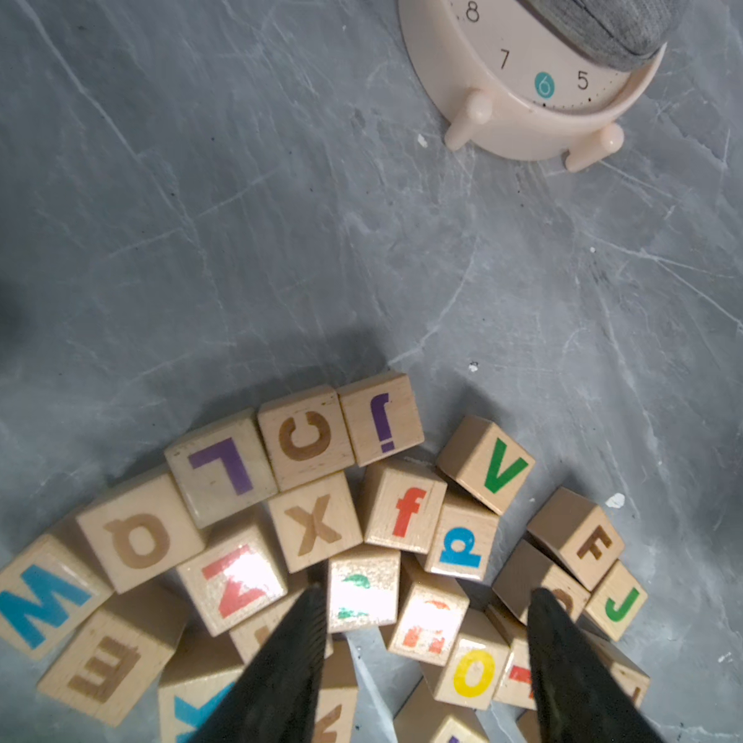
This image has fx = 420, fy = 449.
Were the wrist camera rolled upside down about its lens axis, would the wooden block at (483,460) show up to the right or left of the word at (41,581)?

Left.

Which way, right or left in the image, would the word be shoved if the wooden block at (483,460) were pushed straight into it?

Left.

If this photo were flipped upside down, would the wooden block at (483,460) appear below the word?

Yes.

